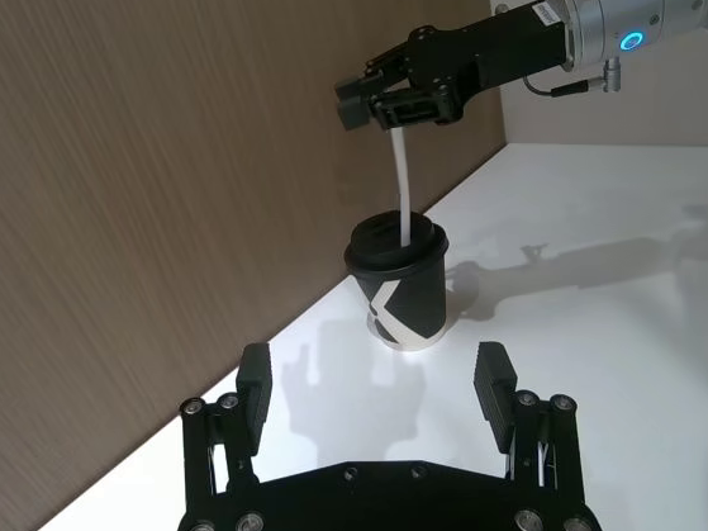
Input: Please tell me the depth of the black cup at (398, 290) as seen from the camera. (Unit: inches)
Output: 16.2
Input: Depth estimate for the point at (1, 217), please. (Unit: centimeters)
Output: 33.4
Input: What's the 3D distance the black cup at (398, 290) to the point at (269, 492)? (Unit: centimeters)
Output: 29.1
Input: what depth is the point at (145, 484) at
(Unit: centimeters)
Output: 39.7
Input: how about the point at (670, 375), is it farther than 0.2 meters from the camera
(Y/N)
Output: Y.
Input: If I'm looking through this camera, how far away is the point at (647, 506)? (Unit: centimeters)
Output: 29.4
